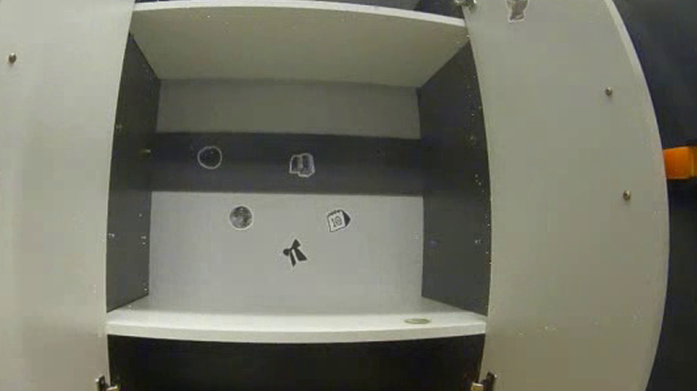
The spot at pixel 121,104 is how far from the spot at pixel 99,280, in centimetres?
approx. 25.2 centimetres
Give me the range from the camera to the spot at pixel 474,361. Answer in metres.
approx. 0.494 metres
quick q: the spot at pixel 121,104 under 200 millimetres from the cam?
no
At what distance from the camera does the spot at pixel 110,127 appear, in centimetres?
approx. 40.0 centimetres
